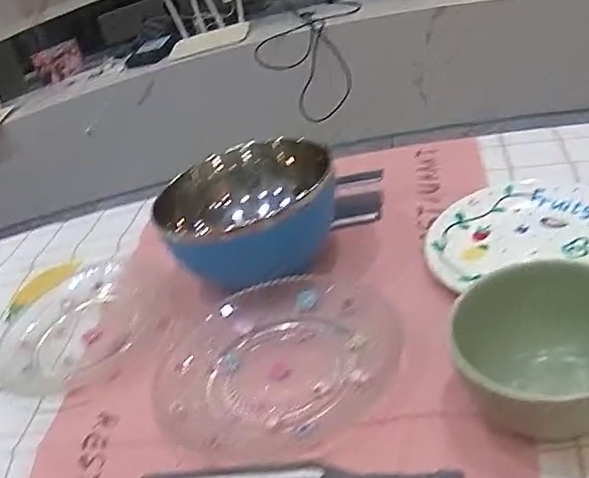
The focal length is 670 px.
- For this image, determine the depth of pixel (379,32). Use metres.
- 1.465 m
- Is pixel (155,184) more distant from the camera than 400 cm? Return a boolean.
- False
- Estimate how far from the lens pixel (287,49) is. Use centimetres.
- 149.8 cm
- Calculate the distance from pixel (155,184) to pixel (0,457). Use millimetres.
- 1365 mm
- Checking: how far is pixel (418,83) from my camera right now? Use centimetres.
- 151.4 cm
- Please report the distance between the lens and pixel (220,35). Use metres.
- 1.604 m
